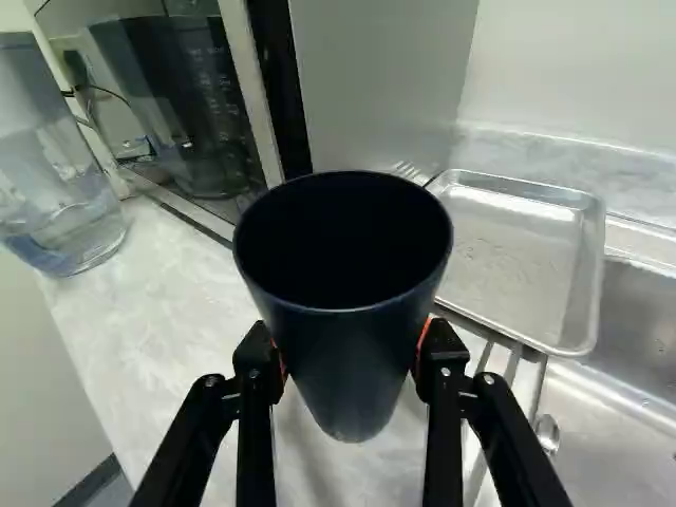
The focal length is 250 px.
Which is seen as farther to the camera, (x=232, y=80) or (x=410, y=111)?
(x=410, y=111)

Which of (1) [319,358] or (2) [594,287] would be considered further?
(2) [594,287]

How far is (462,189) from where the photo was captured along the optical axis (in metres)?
0.46

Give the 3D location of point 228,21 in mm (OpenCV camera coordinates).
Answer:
(-66, -134, 134)

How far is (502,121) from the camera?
1.424 ft

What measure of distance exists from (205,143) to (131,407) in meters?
0.24

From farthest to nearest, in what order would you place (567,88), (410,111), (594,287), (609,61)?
(567,88)
(609,61)
(410,111)
(594,287)

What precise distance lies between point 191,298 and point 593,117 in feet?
2.02

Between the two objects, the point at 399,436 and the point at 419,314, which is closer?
the point at 419,314

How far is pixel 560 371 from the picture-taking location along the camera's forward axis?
39.2cm

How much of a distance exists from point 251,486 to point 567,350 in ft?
0.77

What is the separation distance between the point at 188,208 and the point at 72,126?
17.0 centimetres

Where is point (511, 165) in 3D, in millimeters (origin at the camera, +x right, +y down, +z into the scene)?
(284, -175, 435)

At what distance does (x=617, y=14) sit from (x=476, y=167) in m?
0.25

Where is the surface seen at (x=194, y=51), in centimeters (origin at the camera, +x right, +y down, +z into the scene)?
(-10.6, -14.8, 16.9)

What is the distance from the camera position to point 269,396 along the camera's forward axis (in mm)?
121

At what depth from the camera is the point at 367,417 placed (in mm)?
144

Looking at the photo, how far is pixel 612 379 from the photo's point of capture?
0.37m

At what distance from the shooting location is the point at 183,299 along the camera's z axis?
30.5cm

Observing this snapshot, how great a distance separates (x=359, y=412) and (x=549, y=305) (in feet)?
0.78

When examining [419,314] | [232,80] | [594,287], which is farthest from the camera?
[594,287]

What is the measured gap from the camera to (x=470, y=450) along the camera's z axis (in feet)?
0.59

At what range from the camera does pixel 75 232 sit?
320 millimetres
